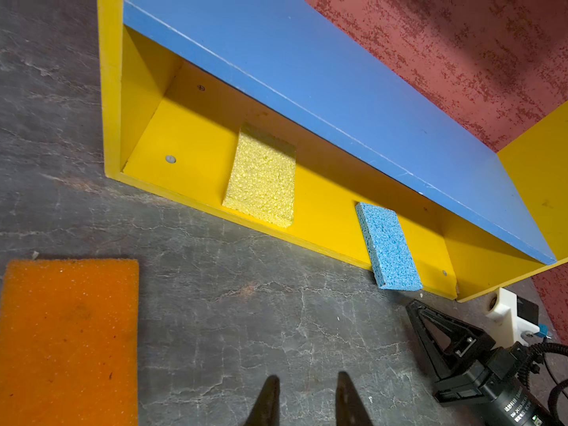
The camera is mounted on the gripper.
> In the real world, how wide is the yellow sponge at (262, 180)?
In reality, the yellow sponge at (262, 180) is 2.9 inches wide.
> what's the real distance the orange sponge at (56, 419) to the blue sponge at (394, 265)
Measured in 3D, the distance from the orange sponge at (56, 419) to the blue sponge at (394, 265) is 13.1 inches.
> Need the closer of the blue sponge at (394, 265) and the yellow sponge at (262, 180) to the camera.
Of the two, the blue sponge at (394, 265) and the yellow sponge at (262, 180), the one nearest the camera is the yellow sponge.
